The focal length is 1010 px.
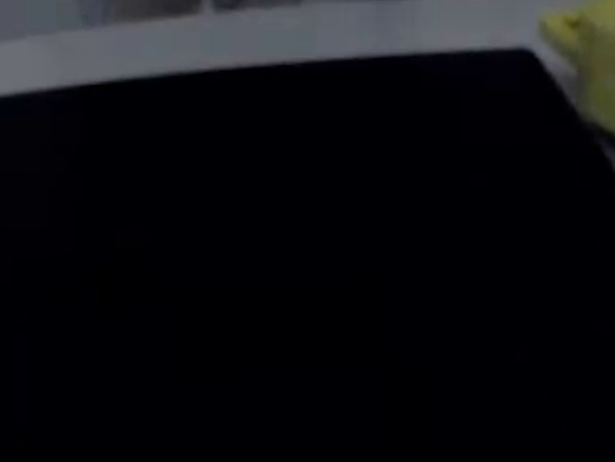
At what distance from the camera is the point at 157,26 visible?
3.539 ft

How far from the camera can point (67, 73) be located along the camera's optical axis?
950 mm

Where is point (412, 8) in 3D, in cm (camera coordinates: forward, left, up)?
(106.3, -11.5, 24.5)

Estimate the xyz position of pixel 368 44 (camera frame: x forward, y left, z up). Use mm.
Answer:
(949, -60, 181)

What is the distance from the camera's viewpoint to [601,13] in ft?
2.239

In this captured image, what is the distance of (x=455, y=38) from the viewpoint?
94.4 centimetres

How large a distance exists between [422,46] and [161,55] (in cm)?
25.6

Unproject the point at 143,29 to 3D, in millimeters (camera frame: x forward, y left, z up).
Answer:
(1065, 178, 223)

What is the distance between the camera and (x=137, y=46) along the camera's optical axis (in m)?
1.007

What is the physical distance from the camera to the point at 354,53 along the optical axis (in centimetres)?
92.4

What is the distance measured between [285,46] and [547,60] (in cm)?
25.4

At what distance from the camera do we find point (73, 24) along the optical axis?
347.0 cm

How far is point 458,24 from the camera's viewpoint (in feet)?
3.269

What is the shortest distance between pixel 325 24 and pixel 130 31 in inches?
8.57

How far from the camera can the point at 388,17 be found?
3.400ft
